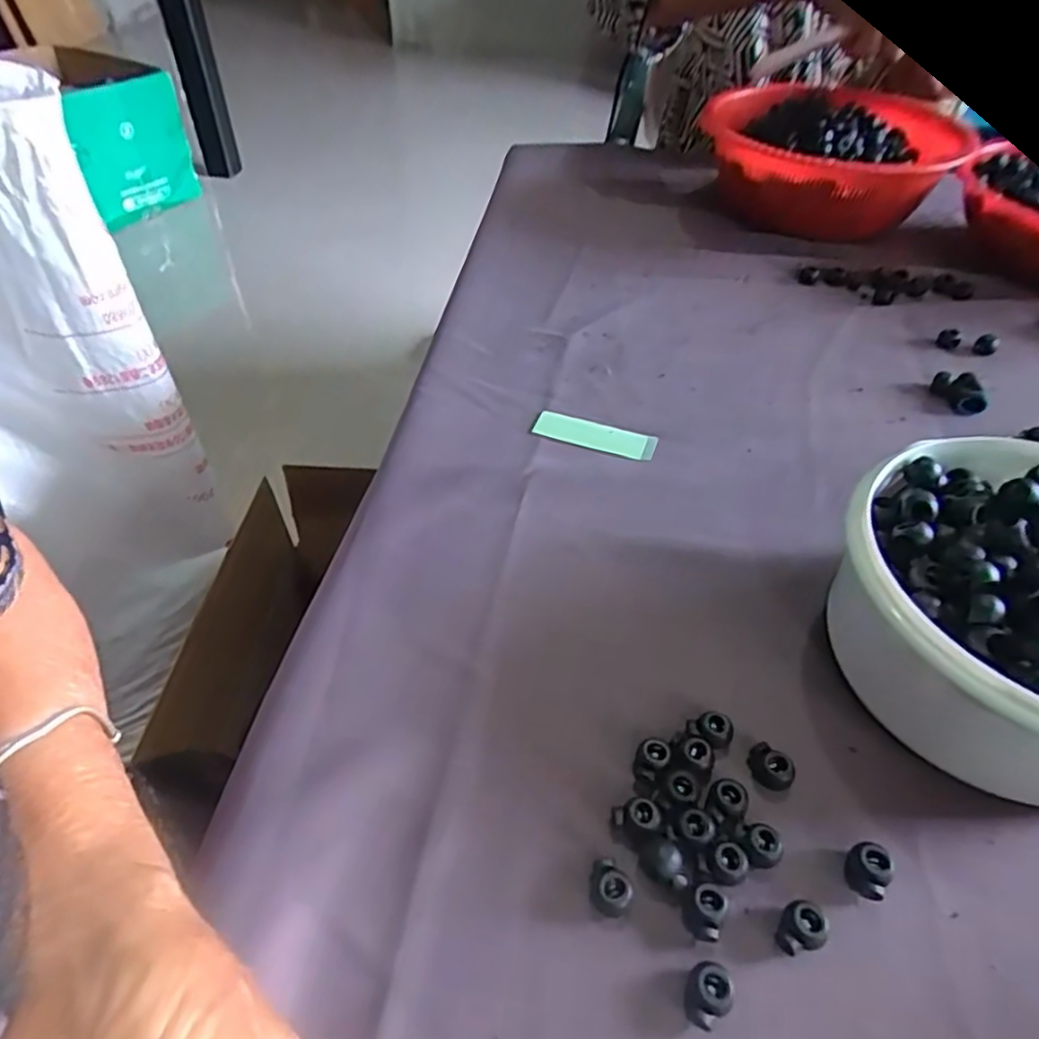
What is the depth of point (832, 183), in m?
0.619
